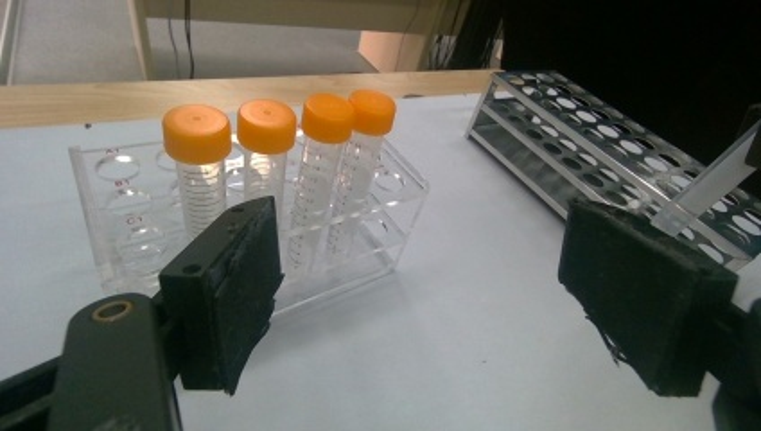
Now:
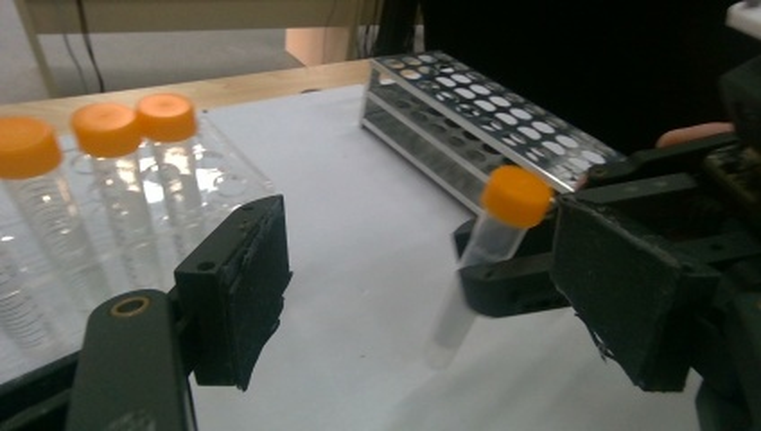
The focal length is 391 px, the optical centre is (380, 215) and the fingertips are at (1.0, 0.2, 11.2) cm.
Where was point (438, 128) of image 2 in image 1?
[553, 147]
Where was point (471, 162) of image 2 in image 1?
[587, 185]
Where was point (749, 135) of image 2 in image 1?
out of view
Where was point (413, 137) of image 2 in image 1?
[523, 153]
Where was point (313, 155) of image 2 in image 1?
[423, 159]
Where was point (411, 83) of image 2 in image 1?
[534, 101]
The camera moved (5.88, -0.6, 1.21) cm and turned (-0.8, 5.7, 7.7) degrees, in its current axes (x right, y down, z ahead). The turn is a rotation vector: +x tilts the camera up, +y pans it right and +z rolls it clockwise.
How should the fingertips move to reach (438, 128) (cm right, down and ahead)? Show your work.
Match in image 1: (553, 147)
Lens distortion: small
With the camera's turn undone = (553, 147) rotated by (0.8, -5.7, -7.7) degrees = (498, 125)
Shift in x = 498 - 438 = 60 px
Pixels from centre = 498 - 380 = 118 px
Depth = (focal length * move right - pixels from centre * move ahead) / shift = (391 * 5.88 - 118 * 1.21) / 60 = (2299.08 - 142.78) / 60 = 2156.3 / 60 = 35.9 cm
Right of the camera = (x - centre x) * depth / focal length = (438 - 380) * 35.9 / 391 = 5.3 cm
Down from the camera = (y - centre y) * depth / focal length = (128 - 215) * 35.9 / 391 = -8.0 cm
From the fingertips = (right, down, depth) - fingertips = (5.3, -8.0, 35.9) - (1.0, 0.2, 11.2) = (4.3, -8.2, 24.7) cm
If I closed now, would that point be between the fingertips? no
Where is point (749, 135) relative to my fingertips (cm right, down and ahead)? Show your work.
Match in image 1: out of view, so can't triangulate
Estimated depth: about 12.6 cm
Right of the camera = (x - centre x) * depth / focal length = (749 - 380) * 12.6 / 391 = 11.9 cm
Down from the camera = (y - centre y) * depth / focal length = (135 - 215) * 12.6 / 391 = -2.6 cm
From the fingertips = (right, down, depth) - fingertips = (11.9, -2.6, 12.6) - (1.0, 0.2, 11.2) = (10.9, -2.8, 1.4) cm
If I closed now, would that point be between the fingertips? no
